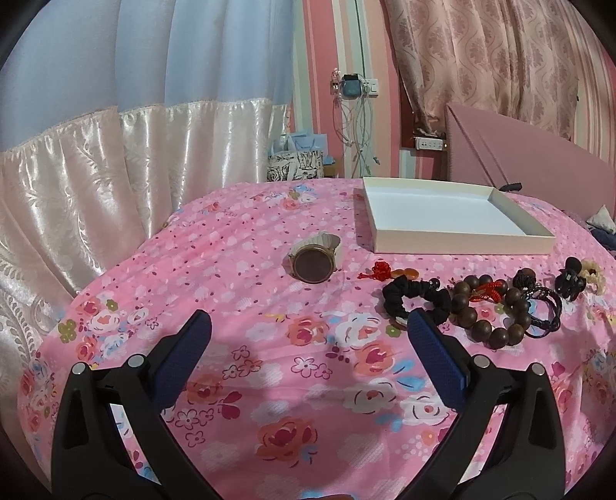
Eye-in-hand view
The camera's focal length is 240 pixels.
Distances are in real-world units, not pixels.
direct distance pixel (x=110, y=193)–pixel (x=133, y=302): 179 millimetres
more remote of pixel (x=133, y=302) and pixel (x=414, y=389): Pixel (x=133, y=302)
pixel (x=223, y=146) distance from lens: 604 millimetres
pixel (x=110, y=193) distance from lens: 262 millimetres
